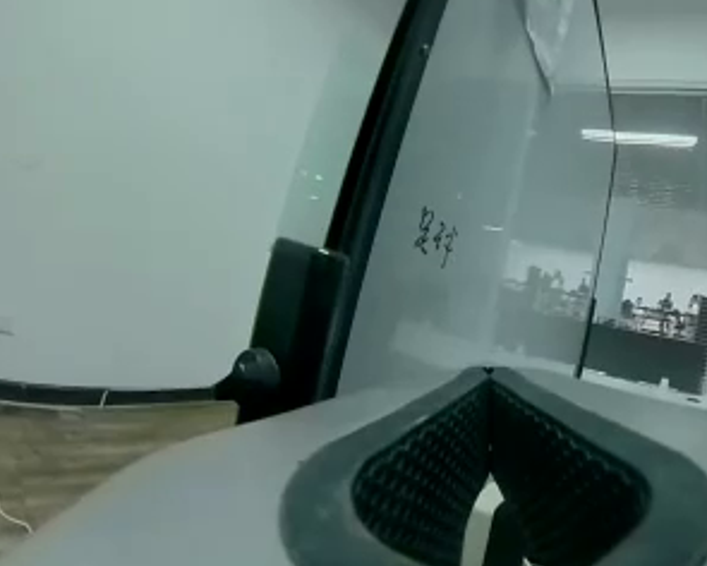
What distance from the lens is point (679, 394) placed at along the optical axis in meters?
1.25

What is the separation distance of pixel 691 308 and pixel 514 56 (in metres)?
1.76

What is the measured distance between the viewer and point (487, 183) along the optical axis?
0.26 metres

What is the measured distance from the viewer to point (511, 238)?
320 millimetres

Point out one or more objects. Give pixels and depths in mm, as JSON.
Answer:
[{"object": "whiteboard", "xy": [509, 154], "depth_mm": 275}]

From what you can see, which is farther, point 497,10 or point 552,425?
point 497,10

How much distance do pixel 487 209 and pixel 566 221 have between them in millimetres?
356

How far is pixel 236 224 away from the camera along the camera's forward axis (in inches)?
82.85

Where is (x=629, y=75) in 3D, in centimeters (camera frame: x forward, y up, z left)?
(139.3, 114.8, -149.5)

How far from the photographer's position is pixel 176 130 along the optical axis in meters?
1.78

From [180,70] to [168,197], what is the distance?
0.63 meters

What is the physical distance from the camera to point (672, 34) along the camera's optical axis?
119.4 cm

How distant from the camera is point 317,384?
0.16 m

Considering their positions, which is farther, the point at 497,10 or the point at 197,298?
the point at 197,298

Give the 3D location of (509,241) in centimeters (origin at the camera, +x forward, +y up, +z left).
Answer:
(31.9, 3.6, -14.4)

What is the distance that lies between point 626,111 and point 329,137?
1847 millimetres

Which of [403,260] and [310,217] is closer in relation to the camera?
[403,260]

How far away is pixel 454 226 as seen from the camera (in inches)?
9.15
